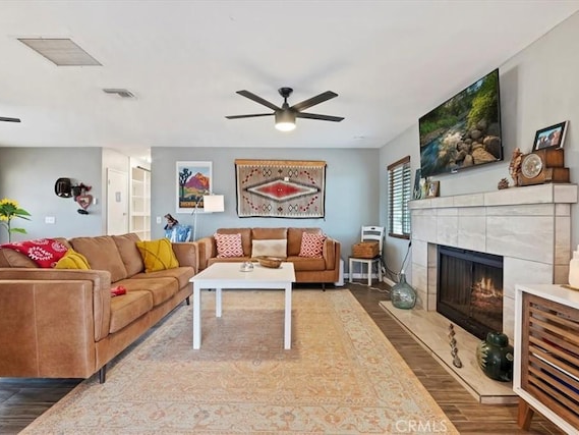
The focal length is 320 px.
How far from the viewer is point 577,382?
4.85ft

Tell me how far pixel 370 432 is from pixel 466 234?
1997 millimetres

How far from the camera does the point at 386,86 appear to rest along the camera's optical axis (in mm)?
3131

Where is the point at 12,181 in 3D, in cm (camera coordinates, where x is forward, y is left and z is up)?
(604, 530, 68)

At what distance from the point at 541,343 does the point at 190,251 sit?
11.9ft

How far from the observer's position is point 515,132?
8.28 ft

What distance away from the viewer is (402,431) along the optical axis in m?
1.76

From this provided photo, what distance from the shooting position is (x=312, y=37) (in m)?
2.27

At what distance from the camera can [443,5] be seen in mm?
1924

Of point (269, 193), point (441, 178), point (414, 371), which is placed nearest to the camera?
point (414, 371)

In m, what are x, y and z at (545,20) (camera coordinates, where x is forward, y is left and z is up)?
(2.08, -1.66, 1.27)

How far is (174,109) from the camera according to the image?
3.85 m

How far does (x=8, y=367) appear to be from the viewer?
2.04m

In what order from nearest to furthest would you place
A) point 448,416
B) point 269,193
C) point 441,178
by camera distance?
1. point 448,416
2. point 441,178
3. point 269,193

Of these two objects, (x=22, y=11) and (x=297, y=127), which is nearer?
(x=22, y=11)

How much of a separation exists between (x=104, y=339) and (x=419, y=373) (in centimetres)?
229

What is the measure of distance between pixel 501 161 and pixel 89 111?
178 inches

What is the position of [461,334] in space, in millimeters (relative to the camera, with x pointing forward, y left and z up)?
(3038, -1625, -1107)

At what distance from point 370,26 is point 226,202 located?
14.1 ft

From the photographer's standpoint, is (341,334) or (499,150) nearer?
(499,150)

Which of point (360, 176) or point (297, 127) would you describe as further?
point (360, 176)

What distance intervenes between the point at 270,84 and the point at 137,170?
19.2 feet

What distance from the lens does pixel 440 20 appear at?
81.8 inches
